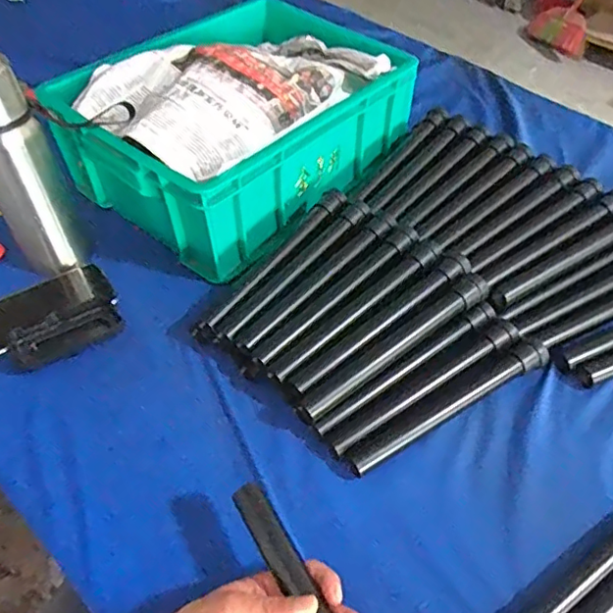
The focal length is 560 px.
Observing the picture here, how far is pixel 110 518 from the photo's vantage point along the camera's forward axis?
0.490 m

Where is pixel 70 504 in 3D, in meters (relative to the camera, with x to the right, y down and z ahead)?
(-0.202, 0.171, 0.497)

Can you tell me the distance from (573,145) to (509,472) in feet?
1.933

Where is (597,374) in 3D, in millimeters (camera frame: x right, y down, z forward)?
(312, 72, 574)

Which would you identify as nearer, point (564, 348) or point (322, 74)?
point (564, 348)

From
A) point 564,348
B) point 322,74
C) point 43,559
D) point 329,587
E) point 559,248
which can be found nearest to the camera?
point 329,587

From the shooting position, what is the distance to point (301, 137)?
66.1cm

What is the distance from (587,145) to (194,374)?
0.709 metres

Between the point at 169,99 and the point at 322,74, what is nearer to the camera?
the point at 169,99

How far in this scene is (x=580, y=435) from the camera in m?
0.537

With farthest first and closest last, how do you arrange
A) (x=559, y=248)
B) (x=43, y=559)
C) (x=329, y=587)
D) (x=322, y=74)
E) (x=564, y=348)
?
(x=43, y=559)
(x=322, y=74)
(x=559, y=248)
(x=564, y=348)
(x=329, y=587)

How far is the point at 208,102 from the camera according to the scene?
67.6cm

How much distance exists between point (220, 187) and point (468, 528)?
41.4 cm

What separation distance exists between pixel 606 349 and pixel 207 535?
17.93 inches

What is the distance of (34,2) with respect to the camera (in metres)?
1.239

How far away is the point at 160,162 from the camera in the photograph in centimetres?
61.9

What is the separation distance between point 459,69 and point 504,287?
566mm

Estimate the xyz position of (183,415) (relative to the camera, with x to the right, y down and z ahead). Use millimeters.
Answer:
(-120, 108, 564)

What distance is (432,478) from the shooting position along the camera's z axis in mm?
510

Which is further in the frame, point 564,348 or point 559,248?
point 559,248

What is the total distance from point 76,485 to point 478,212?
0.543 meters

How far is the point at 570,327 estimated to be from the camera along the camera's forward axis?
61.2 centimetres

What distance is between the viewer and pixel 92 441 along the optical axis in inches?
21.42
